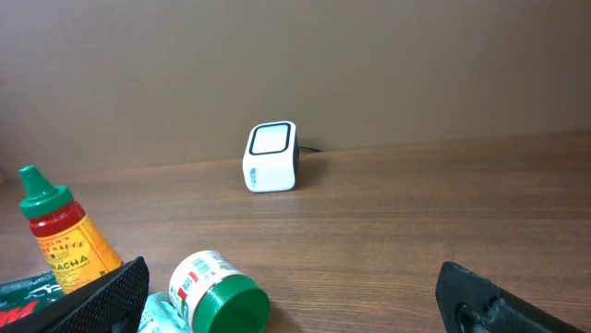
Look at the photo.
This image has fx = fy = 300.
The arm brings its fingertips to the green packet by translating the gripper 322 mm to the left, 221 mm down and 189 mm forward.
